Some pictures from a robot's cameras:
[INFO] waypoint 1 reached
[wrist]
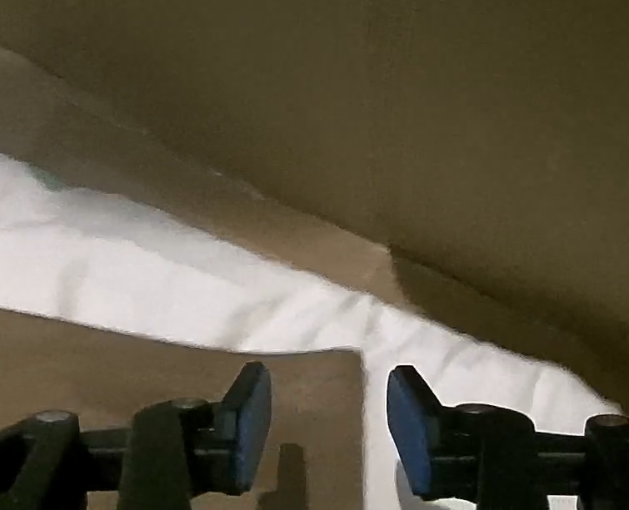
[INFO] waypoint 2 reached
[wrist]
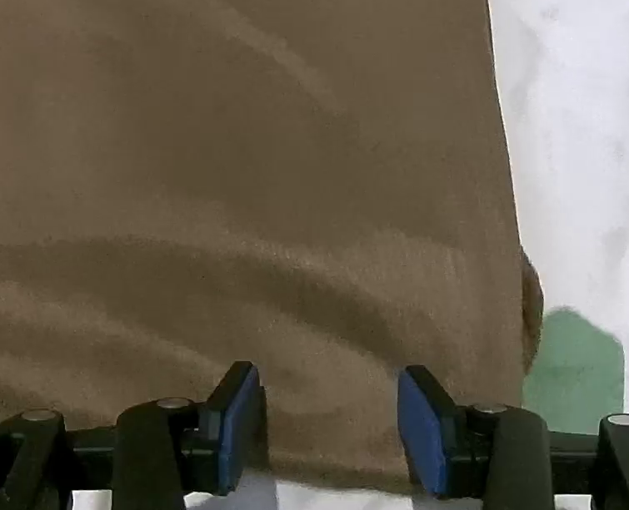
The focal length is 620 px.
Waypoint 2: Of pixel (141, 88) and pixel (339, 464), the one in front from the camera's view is pixel (339, 464).
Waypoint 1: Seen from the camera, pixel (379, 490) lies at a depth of 21 centimeters.
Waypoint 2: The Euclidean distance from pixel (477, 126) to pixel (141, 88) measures 13 centimeters.
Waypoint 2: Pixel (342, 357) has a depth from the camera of 18 centimeters.
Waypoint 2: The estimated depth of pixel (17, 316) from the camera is 19 centimeters.
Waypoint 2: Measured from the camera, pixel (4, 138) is 23 centimeters away.
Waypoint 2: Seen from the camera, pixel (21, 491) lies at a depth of 7 centimeters.
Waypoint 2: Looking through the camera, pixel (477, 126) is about 22 centimeters away.
